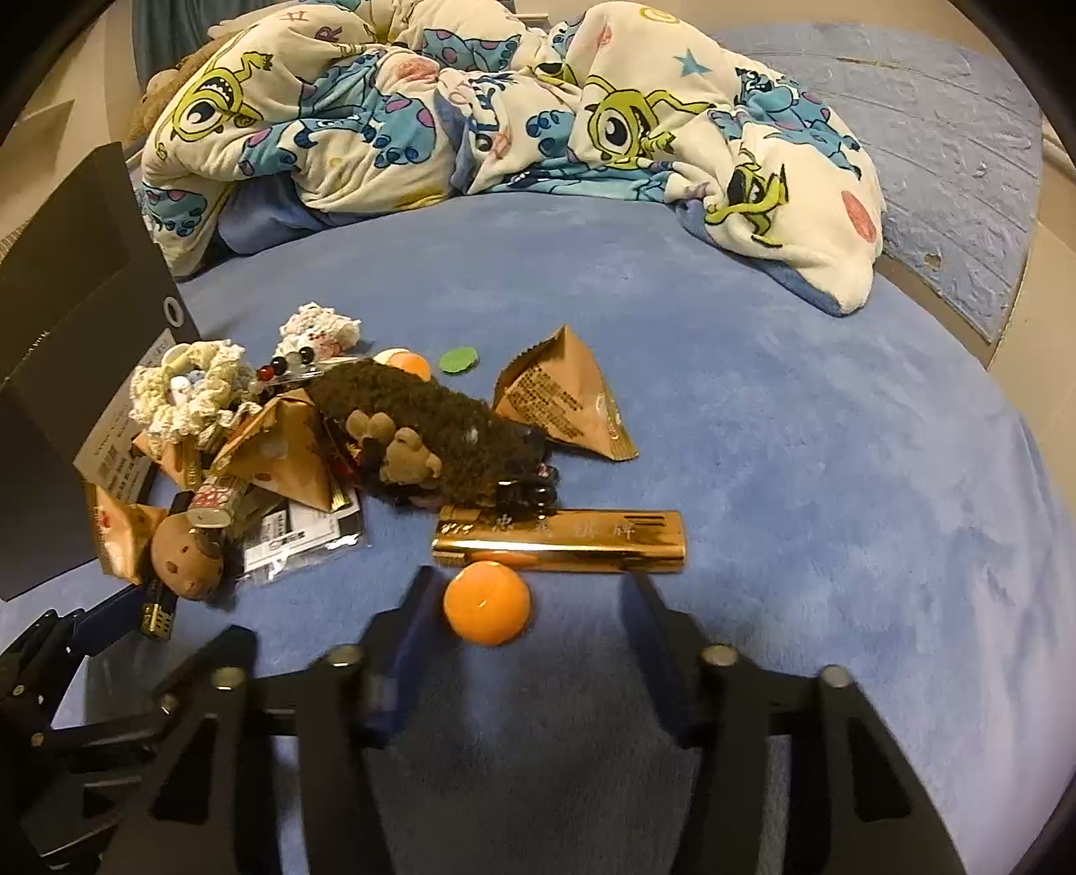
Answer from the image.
distance from camera to the green disc located at column 457, row 359: 21 centimeters
camera-to-dark brown plush located at column 502, row 451 distance: 12 centimeters
